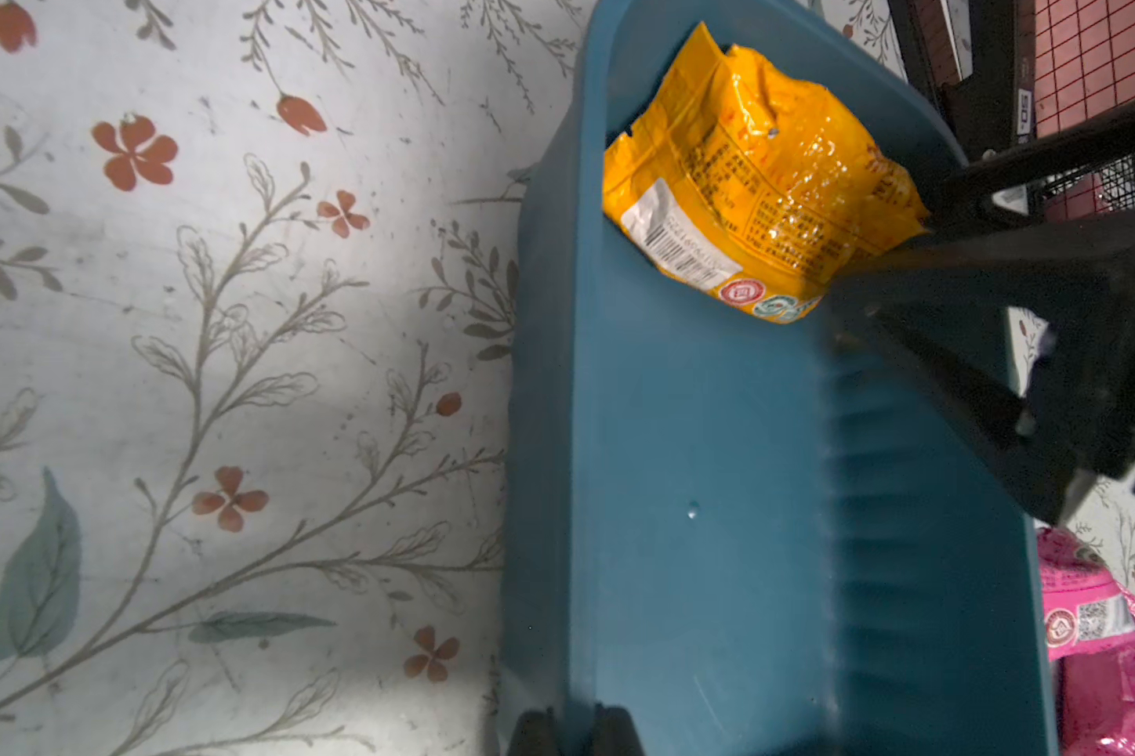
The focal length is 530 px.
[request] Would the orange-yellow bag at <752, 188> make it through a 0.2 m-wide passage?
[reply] Yes
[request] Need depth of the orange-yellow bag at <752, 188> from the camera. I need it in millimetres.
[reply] Roughly 157 mm
